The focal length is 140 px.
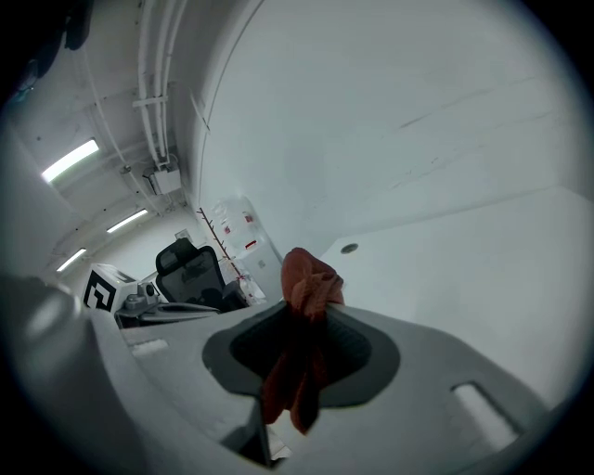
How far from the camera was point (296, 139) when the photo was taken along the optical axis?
0.62m

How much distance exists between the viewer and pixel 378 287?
0.28 meters

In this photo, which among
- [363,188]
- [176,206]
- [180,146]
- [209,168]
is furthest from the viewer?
[176,206]

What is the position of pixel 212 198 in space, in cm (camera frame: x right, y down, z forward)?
(-137.0, -58.7, 200.2)

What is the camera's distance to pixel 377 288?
28.2cm

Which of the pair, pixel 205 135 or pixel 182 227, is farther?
pixel 182 227

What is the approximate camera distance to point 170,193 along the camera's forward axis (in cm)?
336.5

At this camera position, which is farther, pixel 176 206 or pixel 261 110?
pixel 176 206

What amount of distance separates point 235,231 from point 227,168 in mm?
645

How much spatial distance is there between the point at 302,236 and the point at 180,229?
558.2cm

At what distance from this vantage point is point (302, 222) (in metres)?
0.86

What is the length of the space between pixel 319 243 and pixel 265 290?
2.324ft

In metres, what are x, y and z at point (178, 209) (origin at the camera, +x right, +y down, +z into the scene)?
(-4.549, -0.977, 4.365)

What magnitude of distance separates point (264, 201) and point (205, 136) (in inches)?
50.04

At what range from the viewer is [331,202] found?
0.65m

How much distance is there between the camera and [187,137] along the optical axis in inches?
69.90

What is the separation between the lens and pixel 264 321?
3.04 inches
